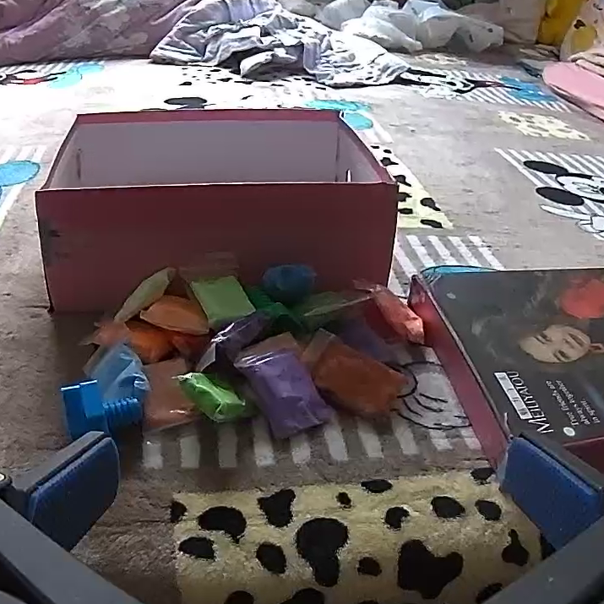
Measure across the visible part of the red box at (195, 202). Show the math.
Physical size: about 27.1 cm
Edges: (38, 218), (394, 184)
Size in pixels = sqrt((394 - 38)^2 + (218 - 184)^2) = 358 px
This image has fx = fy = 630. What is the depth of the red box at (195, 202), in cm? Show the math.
Distance from the camera = focal length * physical size / size in pixels = 630 * 27.1 / 358 = 47.7 cm
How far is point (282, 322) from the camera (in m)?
0.452
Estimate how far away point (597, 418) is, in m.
0.384
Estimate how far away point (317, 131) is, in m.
0.646
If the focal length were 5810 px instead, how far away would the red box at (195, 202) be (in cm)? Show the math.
Distance from the camera = focal length * physical size / size in pixels = 5810 * 27.1 / 358 = 439.8 cm
